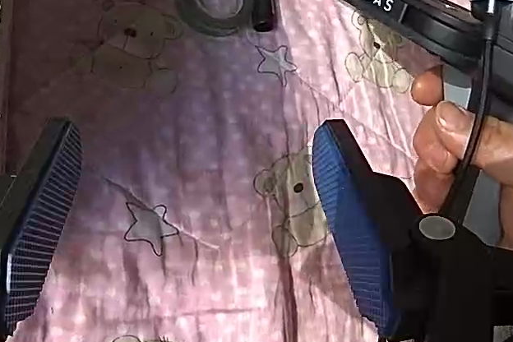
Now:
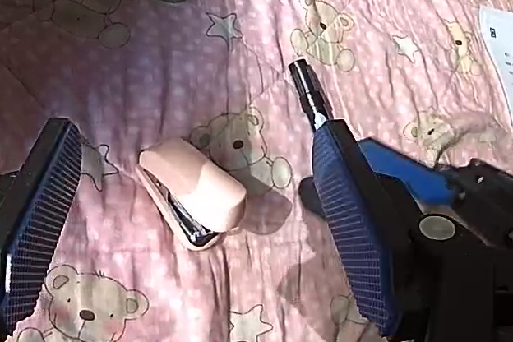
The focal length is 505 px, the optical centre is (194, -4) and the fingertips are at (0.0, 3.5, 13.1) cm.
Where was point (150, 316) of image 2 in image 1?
out of view
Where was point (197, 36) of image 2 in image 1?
[248, 73]
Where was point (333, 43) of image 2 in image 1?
[388, 63]
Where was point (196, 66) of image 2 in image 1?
[251, 107]
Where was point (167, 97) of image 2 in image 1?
[223, 145]
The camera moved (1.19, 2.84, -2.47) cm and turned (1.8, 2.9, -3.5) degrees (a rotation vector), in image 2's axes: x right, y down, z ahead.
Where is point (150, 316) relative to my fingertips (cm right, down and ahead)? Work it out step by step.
In image 1: out of view, so can't triangulate
Estimated depth ≈ 21.0 cm
Right of the camera ≈ -2.2 cm
Down from the camera ≈ 15.6 cm
Offset = (right, down, depth) - fingertips = (-2.2, 15.6, 21.0) - (0.0, 3.5, 13.1) = (-2.2, 12.1, 7.9) cm
If I closed now, would that point be between the fingertips? no
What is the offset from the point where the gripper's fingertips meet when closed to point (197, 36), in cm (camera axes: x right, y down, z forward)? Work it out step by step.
In image 1: (248, 73)
Lens distortion: small
With the camera's turn undone = (248, 73) rotated by (-1.8, -2.9, 3.5) degrees = (217, 91)
Disparity in y = 91 - 36 = 55 px
Pixels from centre = 91 - (-4) = 95 px
Depth = (focal length × move down - pixels from centre × move ahead) / disparity = (505 × 2.84 - 95 × (-2.47)) / 55 = (1434.2 - (-234.65)) / 55 = 1668.85 / 55 = 30.3 cm
Right of the camera = (x - centre x) × depth / focal length = (197 - 194) × 30.3 / 505 = 0.2 cm
Down from the camera = (y - centre y) × depth / focal length = (36 - (-4)) × 30.3 / 505 = 2.4 cm
Offset = (right, down, depth) - fingertips = (0.2, 2.4, 30.3) - (0.0, 3.5, 13.1) = (0.2, -1.1, 17.2) cm
If I closed now, would that point be between the fingertips? no
